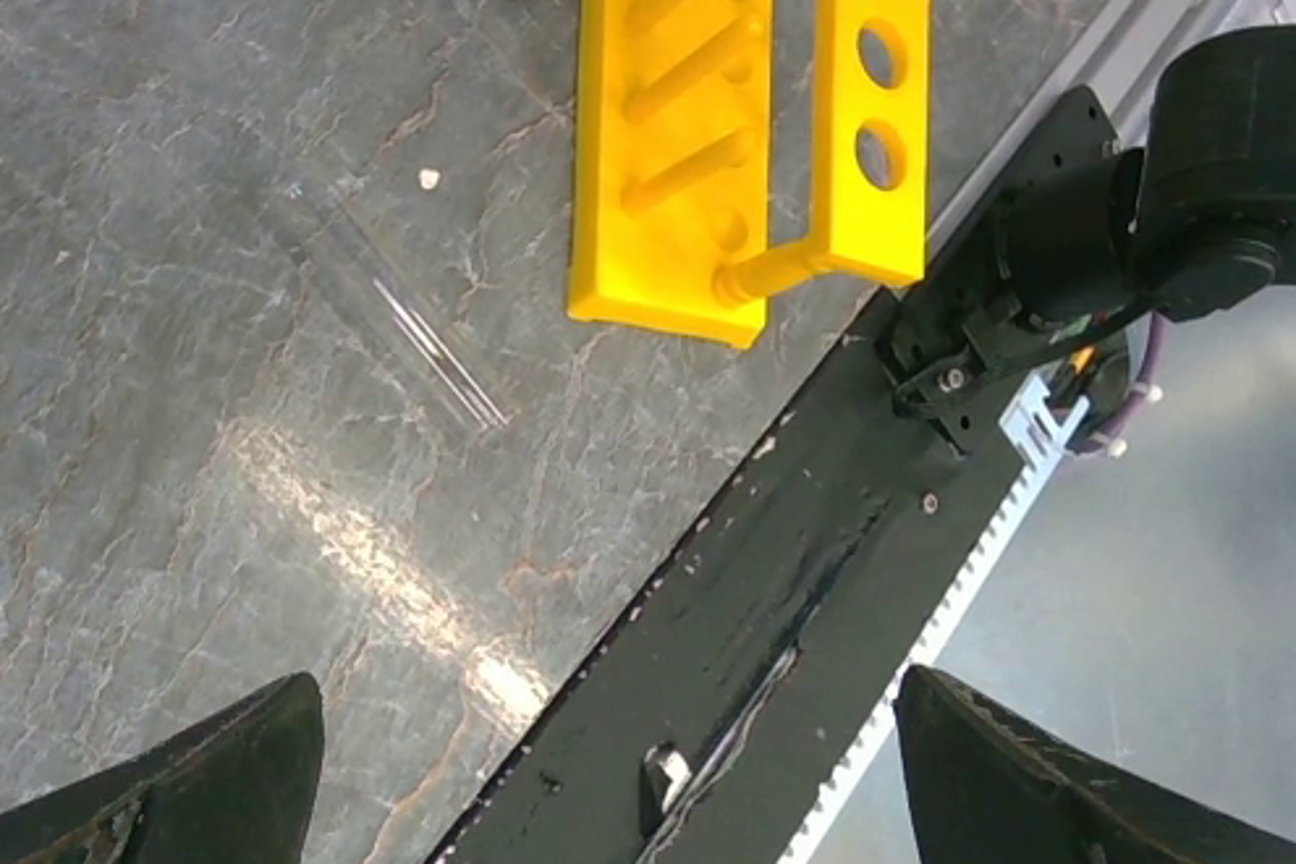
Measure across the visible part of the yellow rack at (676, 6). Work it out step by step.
True span: about 11.6 cm
Edge pixels: (578, 135), (924, 143)
Apparent span = sqrt((924 - 578)^2 + (143 - 135)^2) = 346 px
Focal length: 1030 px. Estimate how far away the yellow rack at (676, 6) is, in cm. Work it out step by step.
Depth = focal length * true span / apparent span = 1030 * 11.6 / 346 = 34.5 cm
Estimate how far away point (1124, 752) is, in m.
0.51
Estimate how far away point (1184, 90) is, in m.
0.36
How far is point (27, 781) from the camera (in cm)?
27.0
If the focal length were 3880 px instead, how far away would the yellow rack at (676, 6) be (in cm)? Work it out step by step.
Depth = focal length * true span / apparent span = 3880 * 11.6 / 346 = 130.1 cm
